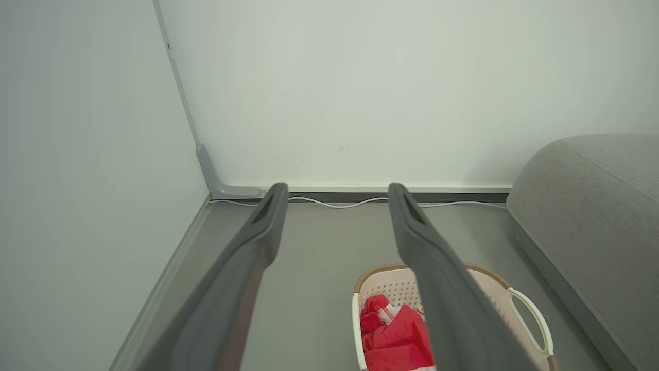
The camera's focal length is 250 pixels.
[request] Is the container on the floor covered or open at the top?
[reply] Open at the top
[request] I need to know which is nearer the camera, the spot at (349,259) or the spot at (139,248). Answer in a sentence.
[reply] The spot at (139,248) is the nearer one.
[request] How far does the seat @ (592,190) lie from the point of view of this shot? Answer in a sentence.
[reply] The depth is 41.6 cm.
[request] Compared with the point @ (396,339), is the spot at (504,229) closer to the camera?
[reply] no
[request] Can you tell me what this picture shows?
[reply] Two dark gripper fingers reach over a grey floor toward a pale basket with red fabric in it, with white walls behind and a grey upholstered piece of furniture on the right.
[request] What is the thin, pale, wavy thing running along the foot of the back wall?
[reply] It looks like a thin white cable.
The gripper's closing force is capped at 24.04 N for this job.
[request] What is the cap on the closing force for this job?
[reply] The closing force is capped at 24.04 N.
